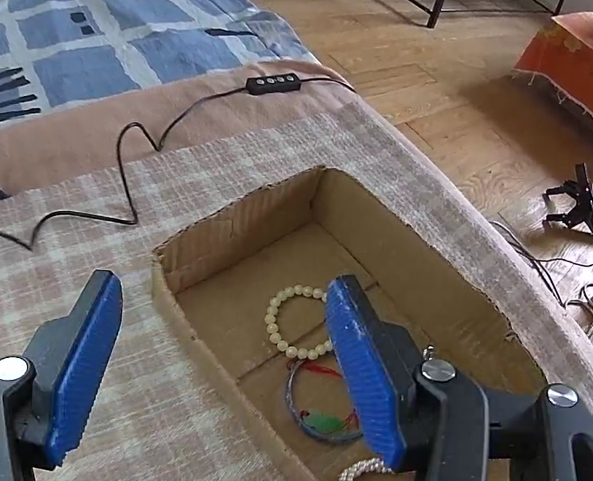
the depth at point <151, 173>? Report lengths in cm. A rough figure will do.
39 centimeters
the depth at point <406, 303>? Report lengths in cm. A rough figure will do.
35 centimeters
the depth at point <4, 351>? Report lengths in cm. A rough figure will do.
25 centimeters
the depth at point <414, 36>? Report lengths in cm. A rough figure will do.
150 centimeters
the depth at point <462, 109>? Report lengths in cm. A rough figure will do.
124 centimeters
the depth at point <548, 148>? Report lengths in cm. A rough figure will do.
124 centimeters
